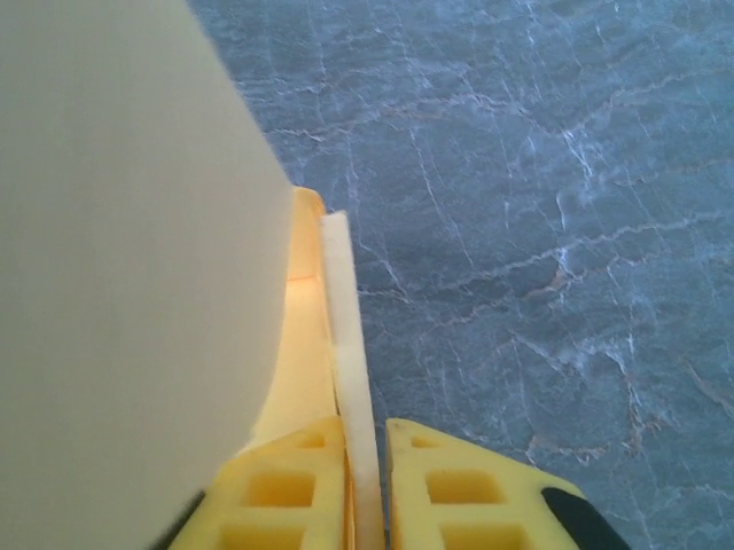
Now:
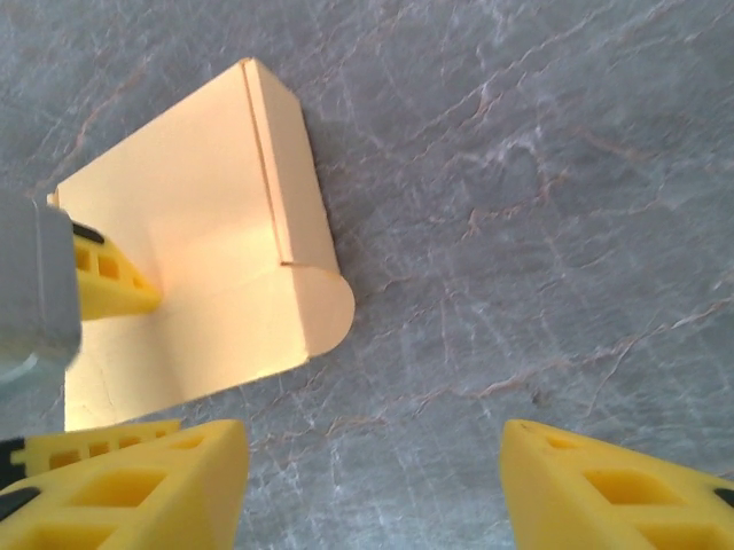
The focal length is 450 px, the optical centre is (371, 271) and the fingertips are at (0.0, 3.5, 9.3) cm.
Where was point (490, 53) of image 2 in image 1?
[574, 209]
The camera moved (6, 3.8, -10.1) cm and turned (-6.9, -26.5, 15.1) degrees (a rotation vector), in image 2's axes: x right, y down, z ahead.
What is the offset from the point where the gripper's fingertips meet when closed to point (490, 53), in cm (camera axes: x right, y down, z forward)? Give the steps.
Same point in image 1: (574, 209)
Lens distortion: small
Without the rotation = (574, 209) rotated by (6.9, 26.5, -15.1) degrees = (887, 0)
Shift in x = 887 - 490 = 397 px
Pixels from centre = 887 - 371 = 516 px
Depth = (focal length * move right - pixels from centre * move ahead) / shift = (450 * 6 - 516 * (-10.1)) / 397 = (2700 - (-5211.6)) / 397 = 7911.6 / 397 = 19.9 cm
Right of the camera = (x - centre x) * depth / focal length = (490 - 371) * 19.9 / 450 = 5.3 cm
Down from the camera = (y - centre y) * depth / focal length = (53 - 271) * 19.9 / 450 = -9.6 cm
From the fingertips = (right, down, depth) - fingertips = (5.3, -9.6, 19.9) - (0.0, 3.5, 9.3) = (5.3, -13.1, 10.6) cm
Between the fingers? no
